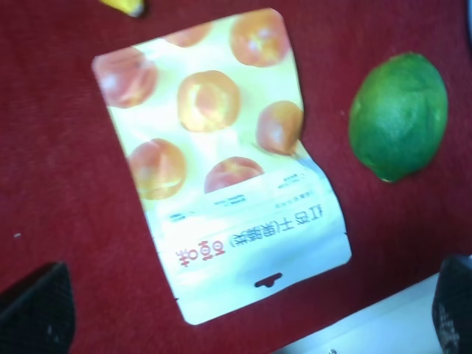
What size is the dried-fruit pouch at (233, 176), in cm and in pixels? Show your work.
Actual size ≈ 19.9 cm
Edges: (183, 31), (274, 293)
Apparent size = √((274 - 183)² + (293 - 31)²) = 277 px
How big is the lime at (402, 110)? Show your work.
Actual size ≈ 7.9 cm
Edges: (371, 169), (429, 62)
Apparent size = √((429 - 371)² + (169 - 62)²) = 122 px
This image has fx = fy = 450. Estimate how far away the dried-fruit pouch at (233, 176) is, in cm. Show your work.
Distance from the camera = focal length · actual size / apparent size = 450 · 19.9 / 277 = 32.3 cm
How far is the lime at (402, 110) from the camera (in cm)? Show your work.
Distance from the camera = focal length · actual size / apparent size = 450 · 7.9 / 122 = 29.1 cm
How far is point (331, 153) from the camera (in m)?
0.341
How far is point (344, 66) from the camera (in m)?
0.341
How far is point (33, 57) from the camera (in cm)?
30.8
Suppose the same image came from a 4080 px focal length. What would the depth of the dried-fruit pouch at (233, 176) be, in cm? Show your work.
Distance from the camera = focal length · actual size / apparent size = 4080 · 19.9 / 277 = 293.1 cm
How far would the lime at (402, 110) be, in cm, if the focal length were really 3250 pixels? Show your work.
Distance from the camera = focal length · actual size / apparent size = 3250 · 7.9 / 122 = 210.5 cm
